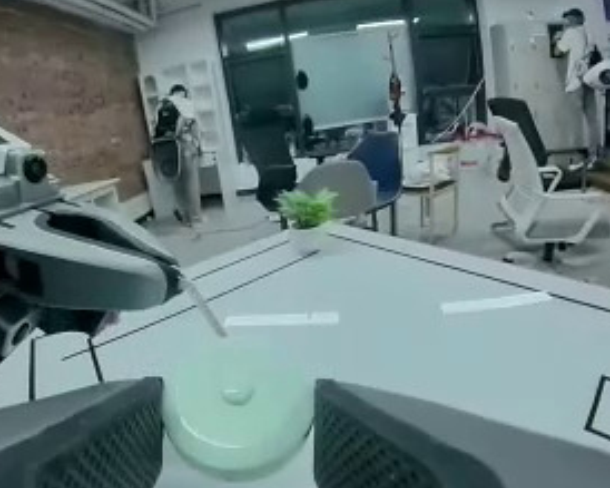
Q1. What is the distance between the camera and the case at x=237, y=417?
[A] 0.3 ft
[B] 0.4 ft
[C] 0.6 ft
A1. A

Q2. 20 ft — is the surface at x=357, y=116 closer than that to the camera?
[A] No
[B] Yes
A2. B

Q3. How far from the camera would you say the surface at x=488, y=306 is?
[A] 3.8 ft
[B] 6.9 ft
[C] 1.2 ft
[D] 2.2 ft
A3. C

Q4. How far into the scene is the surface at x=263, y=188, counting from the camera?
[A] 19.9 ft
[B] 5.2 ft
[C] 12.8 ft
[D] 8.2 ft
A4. D

